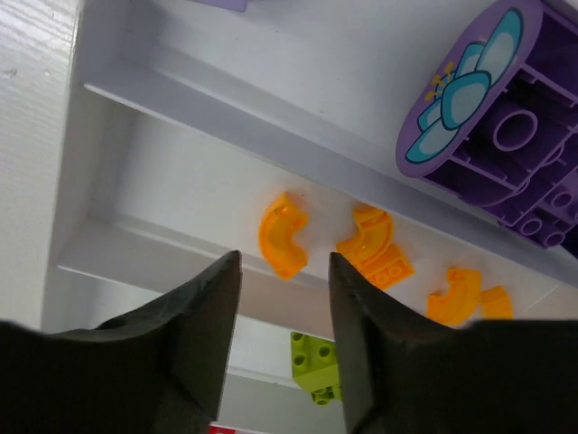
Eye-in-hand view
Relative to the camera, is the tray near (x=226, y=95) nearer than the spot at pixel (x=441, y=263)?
Yes.
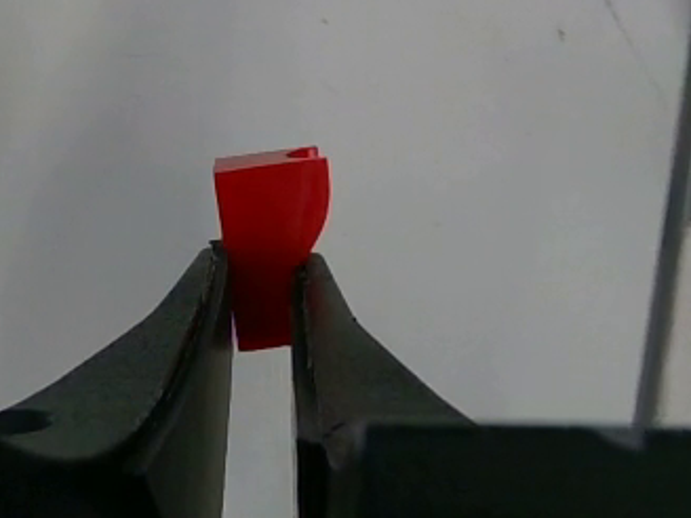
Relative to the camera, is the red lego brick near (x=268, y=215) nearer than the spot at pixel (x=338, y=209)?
Yes.
